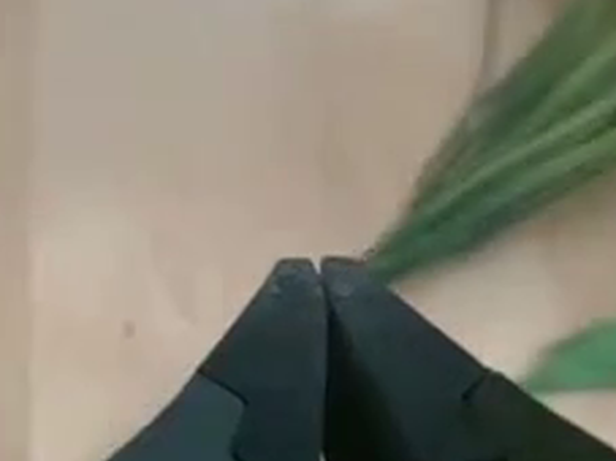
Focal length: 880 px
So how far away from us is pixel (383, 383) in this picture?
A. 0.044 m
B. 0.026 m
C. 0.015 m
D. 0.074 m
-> D.
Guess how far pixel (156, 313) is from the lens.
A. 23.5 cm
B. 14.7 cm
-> A.
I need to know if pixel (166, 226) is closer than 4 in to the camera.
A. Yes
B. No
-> B.
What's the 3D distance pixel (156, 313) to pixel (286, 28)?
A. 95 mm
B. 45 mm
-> A.
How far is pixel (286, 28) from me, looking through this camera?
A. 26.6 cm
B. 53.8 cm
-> A.
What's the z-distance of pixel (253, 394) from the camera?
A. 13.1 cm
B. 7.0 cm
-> B.
